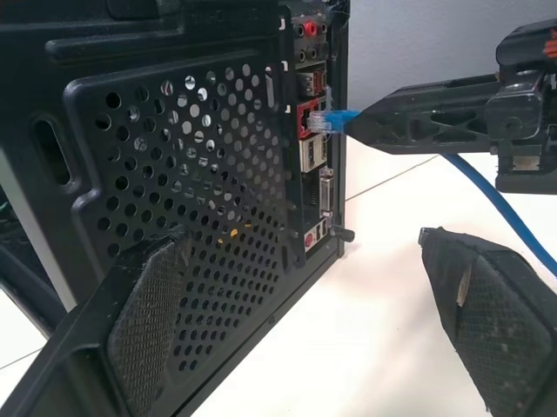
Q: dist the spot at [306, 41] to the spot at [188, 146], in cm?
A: 9.5cm.
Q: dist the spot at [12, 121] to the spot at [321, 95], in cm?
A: 15.8cm.
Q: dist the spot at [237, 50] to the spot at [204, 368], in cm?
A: 15.5cm.
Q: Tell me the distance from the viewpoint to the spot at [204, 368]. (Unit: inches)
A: 6.9in.
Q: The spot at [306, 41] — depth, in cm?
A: 18.3cm.
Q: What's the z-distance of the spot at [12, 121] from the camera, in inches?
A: 3.6in.
